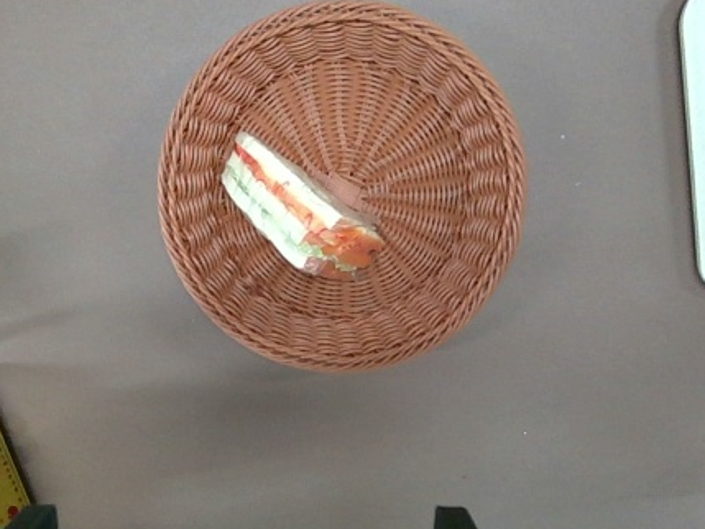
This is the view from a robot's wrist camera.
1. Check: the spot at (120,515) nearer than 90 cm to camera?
Yes.
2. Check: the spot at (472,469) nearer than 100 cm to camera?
Yes.
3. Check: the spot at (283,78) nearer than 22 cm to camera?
No.
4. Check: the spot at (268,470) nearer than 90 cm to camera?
Yes.
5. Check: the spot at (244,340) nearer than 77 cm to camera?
Yes.
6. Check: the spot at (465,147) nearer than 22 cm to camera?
No.
